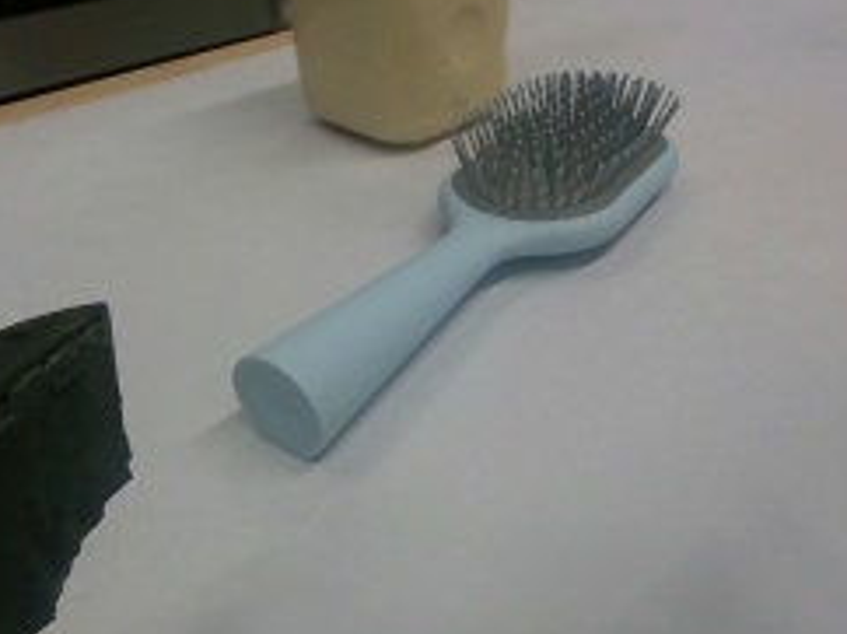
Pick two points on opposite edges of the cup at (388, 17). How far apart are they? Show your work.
Actual size ≈ 10.3 cm
Edge pixels: (288, 17), (509, 17)
Size in the image = 509 − 288 = 221 px
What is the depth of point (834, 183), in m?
0.311
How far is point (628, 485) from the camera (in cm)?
18.7
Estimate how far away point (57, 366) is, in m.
0.077
